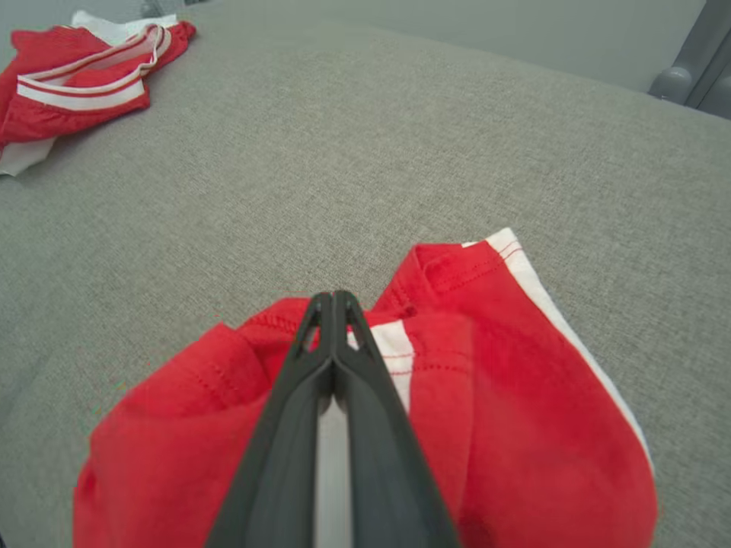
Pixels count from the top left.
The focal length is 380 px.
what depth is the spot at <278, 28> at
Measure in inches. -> Around 14 in
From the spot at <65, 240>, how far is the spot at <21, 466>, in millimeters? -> Around 144 mm
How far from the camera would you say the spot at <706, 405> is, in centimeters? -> Around 15 cm
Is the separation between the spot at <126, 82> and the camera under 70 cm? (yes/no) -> Yes
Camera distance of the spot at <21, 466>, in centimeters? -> Around 17 cm
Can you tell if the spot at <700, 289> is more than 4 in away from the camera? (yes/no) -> Yes
